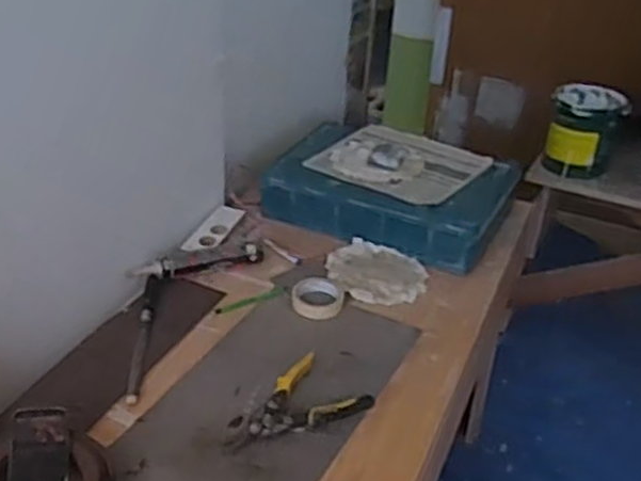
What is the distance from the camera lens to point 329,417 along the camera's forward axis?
1224 millimetres

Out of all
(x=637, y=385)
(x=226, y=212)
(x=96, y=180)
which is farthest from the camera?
(x=637, y=385)

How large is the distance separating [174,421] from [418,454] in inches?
14.50

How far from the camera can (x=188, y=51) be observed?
58.43 inches

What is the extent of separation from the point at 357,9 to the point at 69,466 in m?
1.526

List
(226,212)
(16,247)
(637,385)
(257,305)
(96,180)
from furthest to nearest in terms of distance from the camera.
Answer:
1. (637,385)
2. (226,212)
3. (257,305)
4. (96,180)
5. (16,247)

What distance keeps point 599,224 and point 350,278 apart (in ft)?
3.952

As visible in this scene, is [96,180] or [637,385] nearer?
[96,180]

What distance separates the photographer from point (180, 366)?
1.310 m

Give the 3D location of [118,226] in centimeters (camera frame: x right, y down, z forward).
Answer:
(-36.8, -2.5, 141.8)

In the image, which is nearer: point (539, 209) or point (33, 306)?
point (33, 306)

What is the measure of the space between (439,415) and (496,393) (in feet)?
3.375

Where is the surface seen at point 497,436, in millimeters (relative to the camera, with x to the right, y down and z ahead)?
(440, 498, 2111)

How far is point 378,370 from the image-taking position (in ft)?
4.437

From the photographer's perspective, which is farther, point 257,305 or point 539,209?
point 539,209

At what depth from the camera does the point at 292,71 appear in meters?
1.881

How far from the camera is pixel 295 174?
1.718 m

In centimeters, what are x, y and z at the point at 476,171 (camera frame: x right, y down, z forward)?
(31.8, -14.6, 172.5)

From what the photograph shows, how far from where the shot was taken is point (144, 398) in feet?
4.063

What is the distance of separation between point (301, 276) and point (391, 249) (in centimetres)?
21.1

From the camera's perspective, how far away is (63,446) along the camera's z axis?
1.087 meters

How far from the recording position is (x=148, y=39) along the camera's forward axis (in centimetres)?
139.0

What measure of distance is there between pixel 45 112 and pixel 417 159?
830 mm
